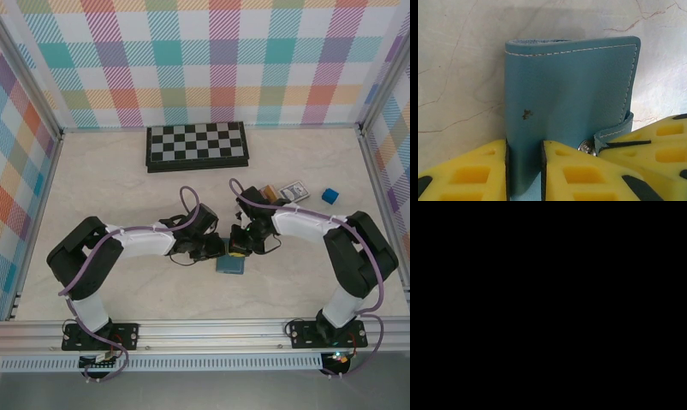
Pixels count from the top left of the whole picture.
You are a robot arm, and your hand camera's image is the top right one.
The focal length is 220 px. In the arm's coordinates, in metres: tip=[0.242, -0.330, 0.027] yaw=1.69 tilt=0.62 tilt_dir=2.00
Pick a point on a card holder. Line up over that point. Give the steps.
Card holder: at (573, 86)
Spot straight below the gripper: (526, 152)
Gap right in the image ≈ 0.017 m
Gap up in the image ≈ 0.029 m
Image right, in the arm's axes = (cos(yaw), sin(yaw)) = (cos(1.69), sin(1.69)) = (-0.119, 0.993)
Image up, in the arm's axes = (-sin(yaw), cos(yaw)) = (-0.993, -0.119)
Move = gap right · image right + gap up · image up = 0.017 · (-0.119, 0.993) + 0.029 · (-0.993, -0.119) = (-0.031, 0.013) m
Target = tip + move = (0.242, -0.330) + (-0.031, 0.013) = (0.211, -0.317) m
Distance to move = √((-0.031)² + 0.013²) = 0.034 m
Already lined up (within 0.02 m)? 0.034 ≥ 0.02, so no
